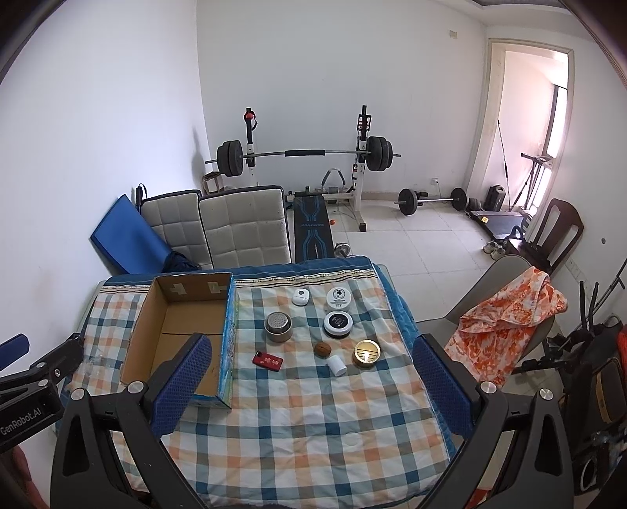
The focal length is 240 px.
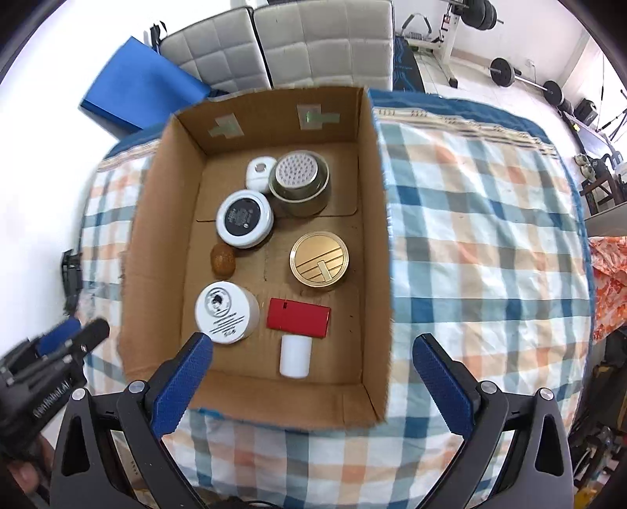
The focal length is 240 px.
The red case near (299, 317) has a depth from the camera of 26.2 cm.
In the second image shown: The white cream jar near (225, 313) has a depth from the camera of 24.4 cm.
